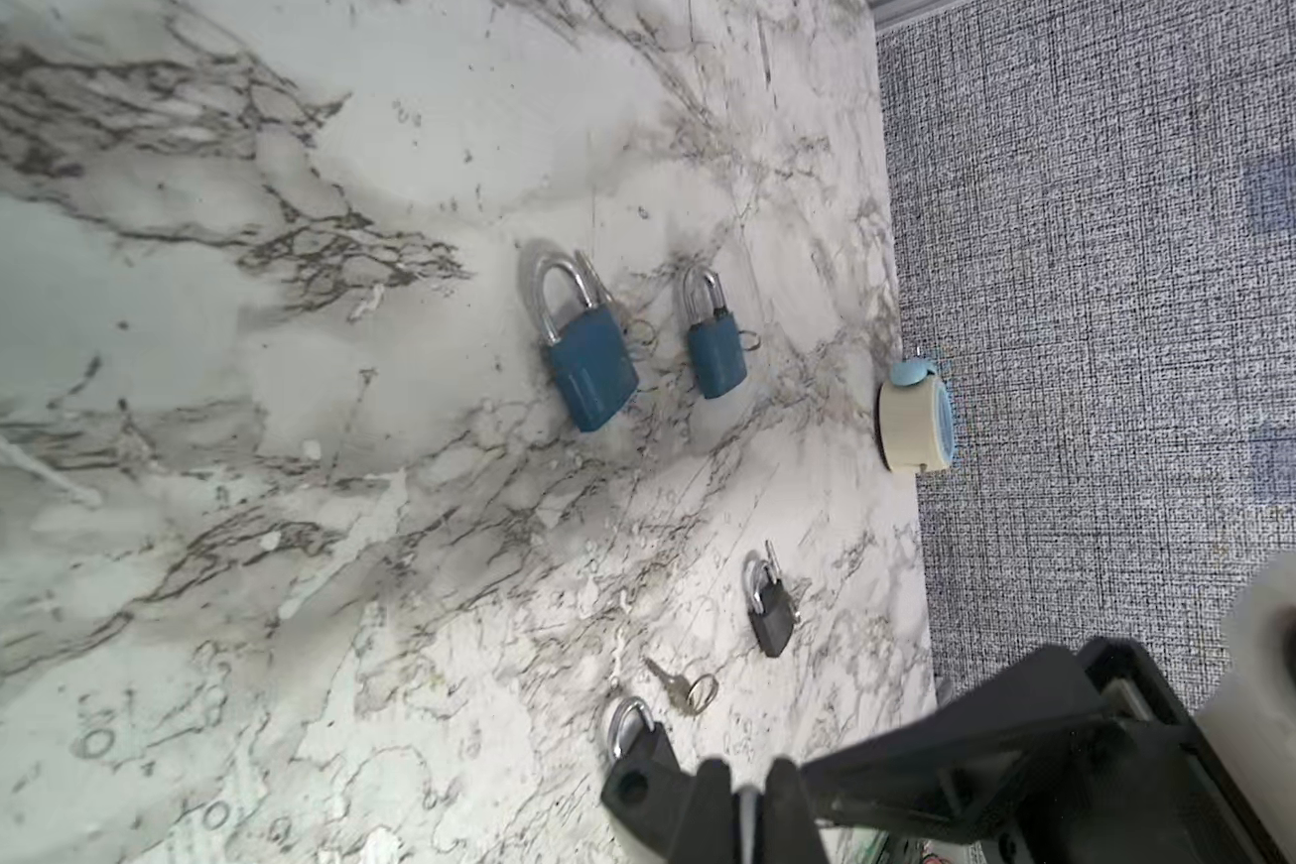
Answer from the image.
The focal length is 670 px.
[request] Taking the top-left corner as the origin, which would have the maximum y pixel coordinate, the blue padlock located at column 589, row 363 or the marble? Answer in JSON.
[reply] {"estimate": "the marble"}
[request] If every pixel's y is replaced by the image height minus y, which side of the marble does the blue padlock located at column 589, row 363 land on, left or right? Answer in JSON.
[reply] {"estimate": "right"}
[request] Suppose a detector swapped the horizontal pixel positions of the marble and the blue padlock located at column 589, row 363, with x growing rightward. Would the x-value it gives the marble be too small or too large? Answer in JSON.
[reply] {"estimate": "too large"}
[request] If a torch held at the camera lights two identical objects, which ends up lit more weakly, the blue padlock located at column 589, row 363 or the marble? Answer in JSON.
[reply] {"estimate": "the blue padlock"}
[request] If a robot cleared objects in order of distance from the camera, nearest first, would the small black padlock located at column 775, row 611 be cleared before the marble? Answer in JSON.
[reply] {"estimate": "no"}
